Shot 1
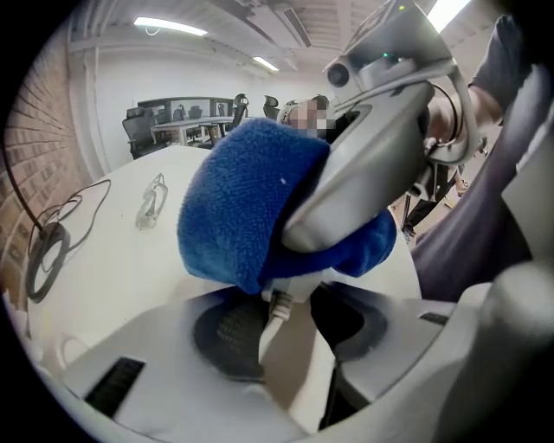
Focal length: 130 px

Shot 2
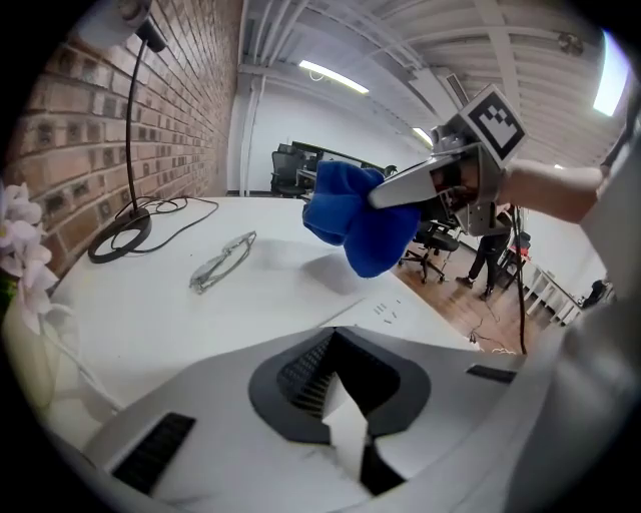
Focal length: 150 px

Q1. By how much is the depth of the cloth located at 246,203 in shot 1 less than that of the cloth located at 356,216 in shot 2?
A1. 10.9 cm

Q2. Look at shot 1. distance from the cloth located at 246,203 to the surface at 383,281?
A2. 17.4 cm

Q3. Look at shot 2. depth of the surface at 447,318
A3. 127.2 cm

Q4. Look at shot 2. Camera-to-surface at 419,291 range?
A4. 156.7 cm

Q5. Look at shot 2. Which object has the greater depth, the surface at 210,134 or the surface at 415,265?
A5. the surface at 415,265

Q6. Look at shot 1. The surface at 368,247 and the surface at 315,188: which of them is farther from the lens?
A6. the surface at 368,247

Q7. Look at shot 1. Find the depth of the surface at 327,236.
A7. 6.1 cm

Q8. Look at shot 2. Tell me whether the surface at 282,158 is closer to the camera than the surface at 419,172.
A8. no

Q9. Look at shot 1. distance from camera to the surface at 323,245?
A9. 6.4 cm

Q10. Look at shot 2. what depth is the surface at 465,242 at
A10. 368.7 cm

